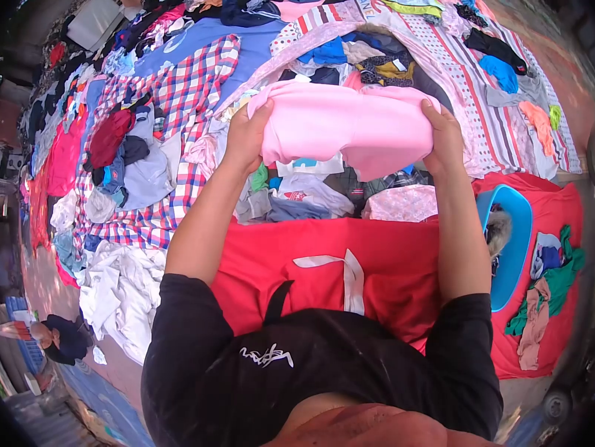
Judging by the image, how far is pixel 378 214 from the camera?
0.638 metres

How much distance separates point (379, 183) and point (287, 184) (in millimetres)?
322

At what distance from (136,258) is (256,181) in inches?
32.87

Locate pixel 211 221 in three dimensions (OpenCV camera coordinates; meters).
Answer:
(-0.140, -0.002, 0.353)

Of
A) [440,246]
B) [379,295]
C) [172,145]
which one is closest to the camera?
[440,246]

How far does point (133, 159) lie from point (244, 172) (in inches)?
39.75

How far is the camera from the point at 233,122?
346mm

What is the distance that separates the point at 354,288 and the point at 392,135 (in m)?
0.355

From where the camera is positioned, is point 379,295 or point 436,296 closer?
point 436,296

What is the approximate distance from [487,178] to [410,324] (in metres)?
0.749

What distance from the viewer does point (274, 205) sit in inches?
31.90

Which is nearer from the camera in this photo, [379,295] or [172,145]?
[379,295]

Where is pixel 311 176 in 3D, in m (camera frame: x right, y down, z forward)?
(0.048, -0.160, 0.764)

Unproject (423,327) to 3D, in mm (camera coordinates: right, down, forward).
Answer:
(268, 227, 400)

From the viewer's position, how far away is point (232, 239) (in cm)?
48.5

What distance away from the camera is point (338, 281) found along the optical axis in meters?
0.560

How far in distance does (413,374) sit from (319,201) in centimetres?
63.4

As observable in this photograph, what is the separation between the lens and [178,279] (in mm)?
352

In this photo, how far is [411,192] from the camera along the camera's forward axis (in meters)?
0.651

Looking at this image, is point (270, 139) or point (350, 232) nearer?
point (270, 139)

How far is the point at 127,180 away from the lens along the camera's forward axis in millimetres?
1000

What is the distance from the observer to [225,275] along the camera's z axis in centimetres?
44.2

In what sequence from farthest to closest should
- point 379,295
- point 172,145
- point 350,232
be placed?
point 172,145 > point 350,232 > point 379,295
